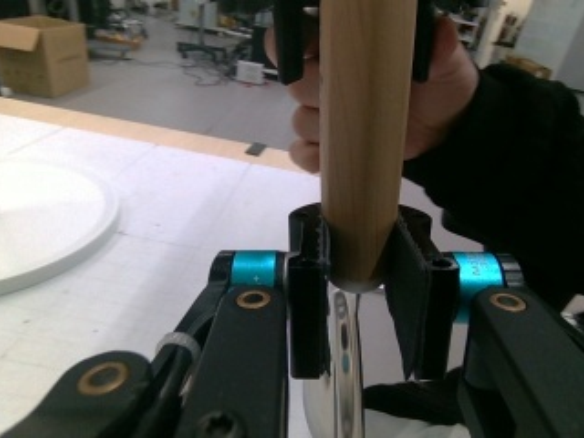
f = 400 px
<question>Report the depth value at the point at (x=135, y=79). In mm, please. A rough figure will do.</question>
<answer>About 2897 mm.</answer>
<question>the depth at the point at (x=83, y=214) in mm? A rough figure will do.</question>
<answer>The depth is 363 mm.</answer>
<question>Which of the point at (x=500, y=360) and the point at (x=274, y=205) is the camera farther from?</question>
<answer>The point at (x=274, y=205) is more distant.</answer>
